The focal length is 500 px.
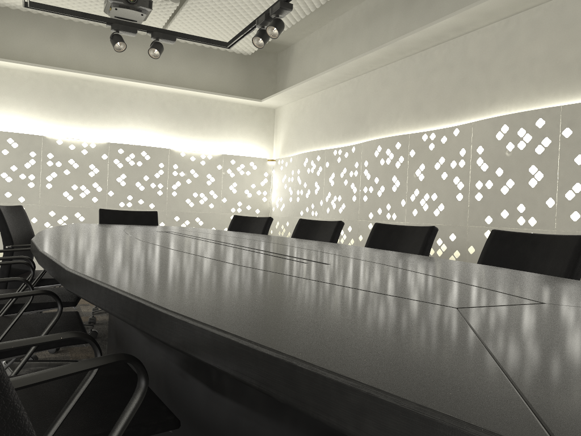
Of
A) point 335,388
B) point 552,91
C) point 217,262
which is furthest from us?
point 552,91

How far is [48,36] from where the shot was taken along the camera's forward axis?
4850mm

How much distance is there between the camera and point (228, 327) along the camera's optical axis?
505 millimetres

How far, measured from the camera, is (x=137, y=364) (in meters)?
0.71

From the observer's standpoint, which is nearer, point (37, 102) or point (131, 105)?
point (37, 102)

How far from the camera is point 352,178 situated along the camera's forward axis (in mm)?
4321

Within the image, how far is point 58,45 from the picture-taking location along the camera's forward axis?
4.89 meters

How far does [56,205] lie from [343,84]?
2.93m

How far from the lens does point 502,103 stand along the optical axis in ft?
9.96

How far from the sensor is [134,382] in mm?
1106

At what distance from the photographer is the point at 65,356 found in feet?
8.39

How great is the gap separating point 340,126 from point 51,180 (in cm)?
277

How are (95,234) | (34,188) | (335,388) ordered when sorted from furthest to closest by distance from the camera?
(34,188)
(95,234)
(335,388)

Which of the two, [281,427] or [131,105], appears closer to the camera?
[281,427]

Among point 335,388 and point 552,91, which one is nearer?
point 335,388

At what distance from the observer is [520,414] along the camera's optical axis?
31 centimetres

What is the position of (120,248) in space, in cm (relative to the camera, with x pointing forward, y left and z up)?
(139, 47, -9)

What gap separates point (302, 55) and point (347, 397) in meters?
5.38

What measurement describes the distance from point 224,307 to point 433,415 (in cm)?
35

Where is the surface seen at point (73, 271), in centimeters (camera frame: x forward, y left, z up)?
(88, 38, -9)

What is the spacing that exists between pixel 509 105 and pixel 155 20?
10.6 ft

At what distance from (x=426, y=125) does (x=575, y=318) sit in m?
3.14

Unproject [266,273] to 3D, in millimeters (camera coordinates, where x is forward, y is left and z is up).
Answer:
(971, 47, -108)
